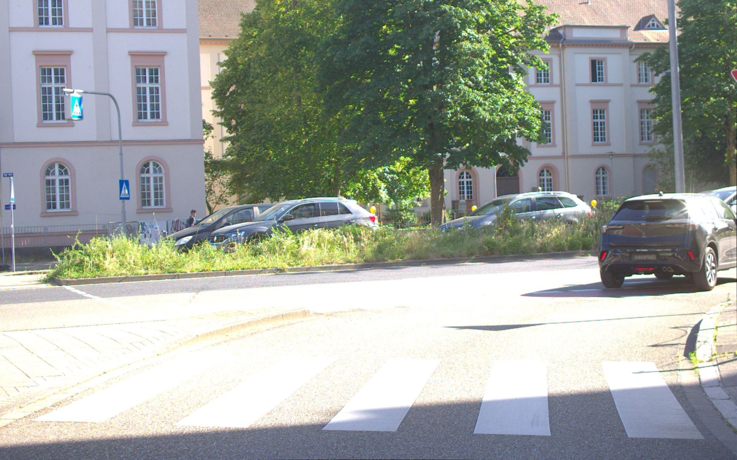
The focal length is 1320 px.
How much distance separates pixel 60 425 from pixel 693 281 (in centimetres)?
1332

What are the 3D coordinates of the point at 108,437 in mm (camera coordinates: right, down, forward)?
(-1685, 1378, 8608)

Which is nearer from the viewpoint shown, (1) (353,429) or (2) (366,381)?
(1) (353,429)

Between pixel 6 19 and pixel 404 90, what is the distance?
735 inches

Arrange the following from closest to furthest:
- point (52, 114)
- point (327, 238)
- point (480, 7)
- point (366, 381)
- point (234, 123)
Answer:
point (366, 381), point (327, 238), point (480, 7), point (52, 114), point (234, 123)

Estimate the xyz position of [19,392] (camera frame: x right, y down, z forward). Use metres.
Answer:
(-2.77, 1.33, 10.51)

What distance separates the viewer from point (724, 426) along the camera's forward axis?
30.3ft

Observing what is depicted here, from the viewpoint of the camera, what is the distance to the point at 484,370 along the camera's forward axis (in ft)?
39.8

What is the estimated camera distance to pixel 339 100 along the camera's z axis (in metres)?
55.4

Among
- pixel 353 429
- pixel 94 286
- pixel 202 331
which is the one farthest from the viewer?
pixel 94 286

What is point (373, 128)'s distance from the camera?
5096cm

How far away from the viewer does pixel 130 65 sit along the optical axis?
188 ft

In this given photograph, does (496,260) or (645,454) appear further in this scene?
(496,260)

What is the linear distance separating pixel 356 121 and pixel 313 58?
3.59 meters

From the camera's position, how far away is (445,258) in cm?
2948

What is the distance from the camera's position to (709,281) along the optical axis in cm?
2010

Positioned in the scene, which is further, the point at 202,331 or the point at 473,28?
the point at 473,28

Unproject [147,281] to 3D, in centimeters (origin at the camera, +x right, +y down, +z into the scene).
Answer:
(-434, 111, 2612)

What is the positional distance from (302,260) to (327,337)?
13340mm

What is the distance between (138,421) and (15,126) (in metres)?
48.4

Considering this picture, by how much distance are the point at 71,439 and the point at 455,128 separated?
44392 mm

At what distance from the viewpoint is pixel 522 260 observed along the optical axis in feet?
98.8

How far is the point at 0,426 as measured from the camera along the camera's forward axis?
9019mm
